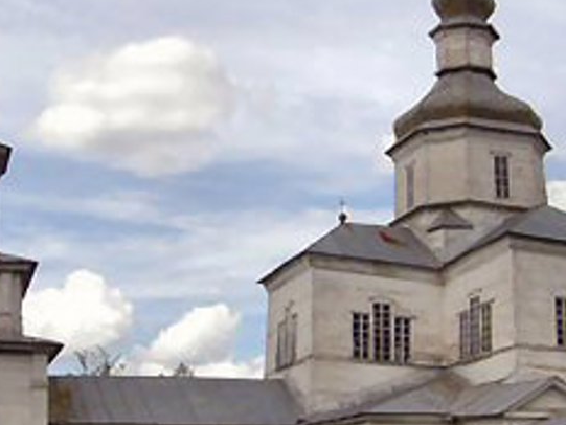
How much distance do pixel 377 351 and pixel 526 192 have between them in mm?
8724

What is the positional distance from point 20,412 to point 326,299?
1045cm

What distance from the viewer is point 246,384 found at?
3804 cm

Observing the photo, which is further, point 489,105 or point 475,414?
point 489,105

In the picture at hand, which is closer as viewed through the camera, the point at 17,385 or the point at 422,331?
the point at 17,385

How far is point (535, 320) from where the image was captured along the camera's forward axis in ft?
112

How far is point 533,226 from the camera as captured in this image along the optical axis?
3563cm

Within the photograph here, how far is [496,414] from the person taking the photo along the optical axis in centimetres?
3122

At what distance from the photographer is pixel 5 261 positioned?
32284 mm

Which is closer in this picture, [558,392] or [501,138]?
[558,392]

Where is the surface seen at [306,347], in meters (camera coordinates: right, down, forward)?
(0.74, 4.32, 37.08)

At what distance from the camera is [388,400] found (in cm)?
3377

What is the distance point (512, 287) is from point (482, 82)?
35.5 ft

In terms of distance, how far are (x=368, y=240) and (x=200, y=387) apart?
7551 mm

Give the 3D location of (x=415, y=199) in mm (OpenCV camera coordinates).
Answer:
(4802, -464, 41937)

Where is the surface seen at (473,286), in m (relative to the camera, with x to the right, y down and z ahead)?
(6.05, 2.35, 36.83)

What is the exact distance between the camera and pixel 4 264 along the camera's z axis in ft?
106

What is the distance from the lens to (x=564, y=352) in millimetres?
34401

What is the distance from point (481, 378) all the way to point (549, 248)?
4.51 metres

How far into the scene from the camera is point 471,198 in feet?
133

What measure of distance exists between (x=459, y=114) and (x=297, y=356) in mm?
10587
